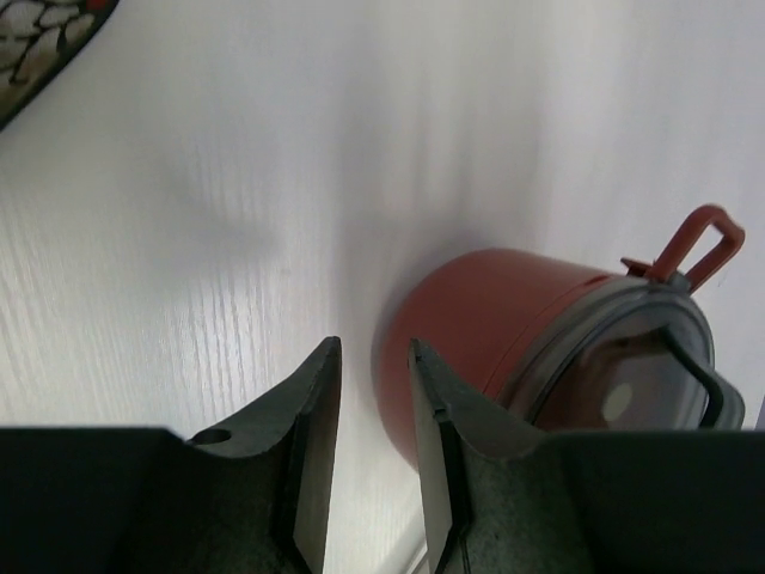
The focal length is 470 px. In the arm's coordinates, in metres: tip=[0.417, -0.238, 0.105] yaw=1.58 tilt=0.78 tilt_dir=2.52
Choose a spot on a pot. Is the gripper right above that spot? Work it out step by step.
Pot: pixel (575, 346)
Where the gripper would land: (284, 286)
Gap right in the picture ≈ 0.074 m
Gap up in the picture ≈ -0.006 m
Picture right, in the arm's axes = (cos(yaw), sin(yaw)) = (cos(1.58), sin(1.58)) = (-0.009, 1.000)
Picture up, in the arm's axes = (-sin(yaw), cos(yaw)) = (-1.000, -0.009)
Move = gap right · picture right + gap up · picture up = 0.074 · (-0.009, 1.000) + (-0.006) · (-1.000, -0.009) = (0.005, 0.074) m
Target = tip + move = (0.417, -0.238) + (0.005, 0.074) = (0.422, -0.164) m
Length of the move = √(0.005² + 0.074²) = 0.074 m
Lined up (within 0.02 m)? 0.074 ≥ 0.02, so no
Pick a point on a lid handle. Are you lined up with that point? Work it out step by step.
Lid handle: pixel (708, 215)
Where the gripper would land: (284, 286)
Gap right in the picture ≈ 0.141 m
Gap up in the picture ≈ 0.041 m
Picture right, in the arm's axes = (cos(yaw), sin(yaw)) = (cos(1.58), sin(1.58)) = (-0.009, 1.000)
Picture up, in the arm's axes = (-sin(yaw), cos(yaw)) = (-1.000, -0.009)
Move = gap right · picture right + gap up · picture up = 0.141 · (-0.009, 1.000) + 0.041 · (-1.000, -0.009) = (-0.042, 0.141) m
Target = tip + move = (0.417, -0.238) + (-0.042, 0.141) = (0.375, -0.097) m
Length of the move = √((-0.042)² + 0.141²) = 0.147 m
Lined up (within 0.02 m)? 0.147 ≥ 0.02, so no
